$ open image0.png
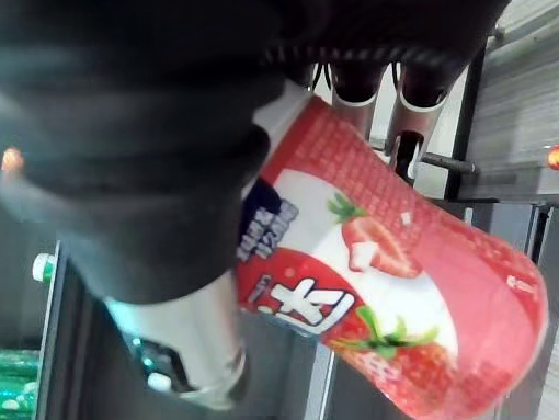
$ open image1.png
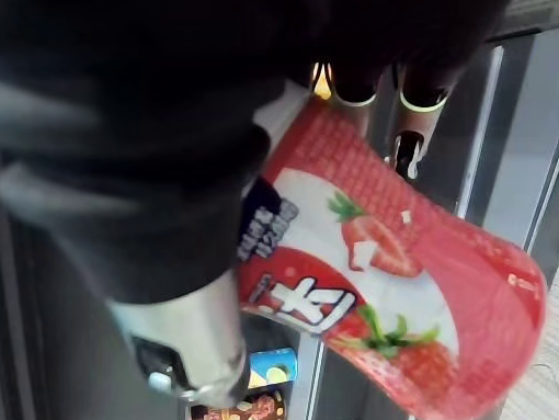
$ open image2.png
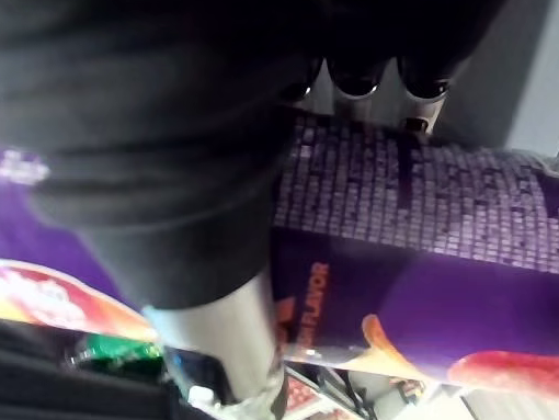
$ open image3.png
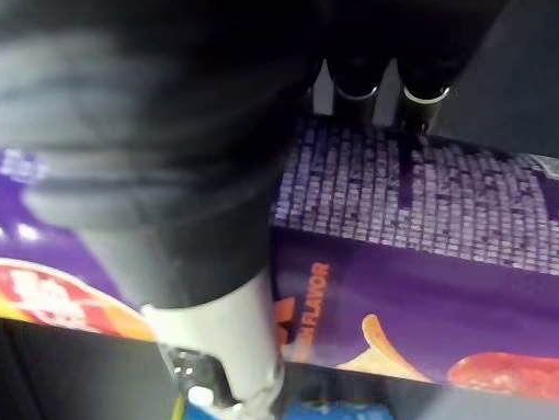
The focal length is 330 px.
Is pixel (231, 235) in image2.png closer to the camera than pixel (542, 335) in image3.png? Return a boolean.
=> true
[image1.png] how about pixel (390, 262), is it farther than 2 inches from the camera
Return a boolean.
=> true
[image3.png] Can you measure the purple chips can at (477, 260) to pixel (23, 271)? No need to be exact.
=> about 4 inches
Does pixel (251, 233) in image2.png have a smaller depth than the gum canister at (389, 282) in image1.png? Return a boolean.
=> true
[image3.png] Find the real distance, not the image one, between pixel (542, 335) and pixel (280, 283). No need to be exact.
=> about 3 inches
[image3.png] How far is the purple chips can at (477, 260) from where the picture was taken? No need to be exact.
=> about 3 inches
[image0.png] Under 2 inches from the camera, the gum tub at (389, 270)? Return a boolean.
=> false
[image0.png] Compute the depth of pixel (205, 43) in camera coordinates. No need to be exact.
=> about 2 inches
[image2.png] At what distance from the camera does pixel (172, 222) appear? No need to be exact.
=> about 2 inches
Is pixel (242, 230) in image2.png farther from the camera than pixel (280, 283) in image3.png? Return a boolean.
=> false
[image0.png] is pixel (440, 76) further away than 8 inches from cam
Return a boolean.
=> false
